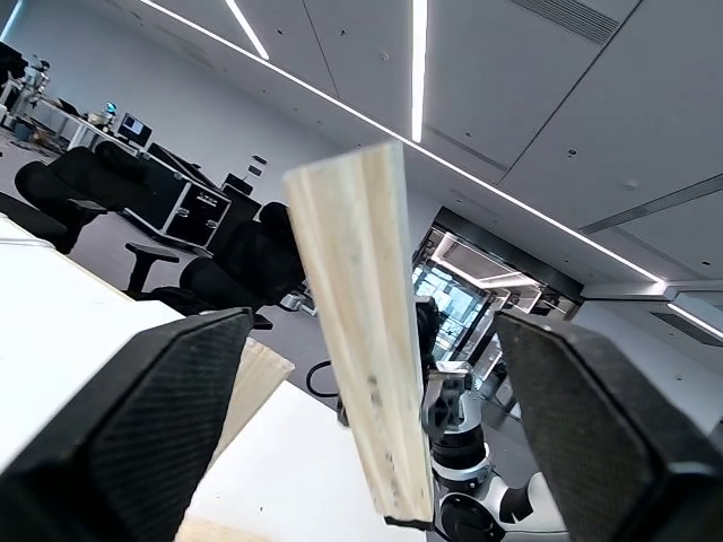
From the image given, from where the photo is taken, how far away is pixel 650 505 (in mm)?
44

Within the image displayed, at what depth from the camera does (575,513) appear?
0.062 m

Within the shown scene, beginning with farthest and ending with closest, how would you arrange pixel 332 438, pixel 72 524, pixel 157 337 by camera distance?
pixel 332 438
pixel 157 337
pixel 72 524

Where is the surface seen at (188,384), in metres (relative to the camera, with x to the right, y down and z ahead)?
(-0.035, 0.017, 0.067)

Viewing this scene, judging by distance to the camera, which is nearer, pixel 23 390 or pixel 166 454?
pixel 166 454

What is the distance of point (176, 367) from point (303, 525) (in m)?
0.438

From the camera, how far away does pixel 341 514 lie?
1.512 ft

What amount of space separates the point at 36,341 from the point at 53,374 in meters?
0.075

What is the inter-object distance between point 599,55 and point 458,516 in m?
2.406

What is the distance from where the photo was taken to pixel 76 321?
1.773ft

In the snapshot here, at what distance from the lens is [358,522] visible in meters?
0.463

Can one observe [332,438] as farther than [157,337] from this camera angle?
Yes

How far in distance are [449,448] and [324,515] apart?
195 mm

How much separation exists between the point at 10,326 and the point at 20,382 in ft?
0.407

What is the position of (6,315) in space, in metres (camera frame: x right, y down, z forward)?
(-0.494, 0.027, 0.461)

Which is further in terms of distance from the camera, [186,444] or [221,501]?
[221,501]

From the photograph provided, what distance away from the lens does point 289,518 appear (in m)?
0.411

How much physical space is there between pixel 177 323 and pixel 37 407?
0.440 m

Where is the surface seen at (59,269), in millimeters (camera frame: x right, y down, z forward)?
(-597, -51, 659)

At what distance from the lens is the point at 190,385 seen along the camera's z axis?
6.8 centimetres

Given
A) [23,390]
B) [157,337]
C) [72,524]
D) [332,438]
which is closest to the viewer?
[72,524]

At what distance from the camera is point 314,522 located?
42.5cm

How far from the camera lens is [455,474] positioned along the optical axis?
39.1 cm
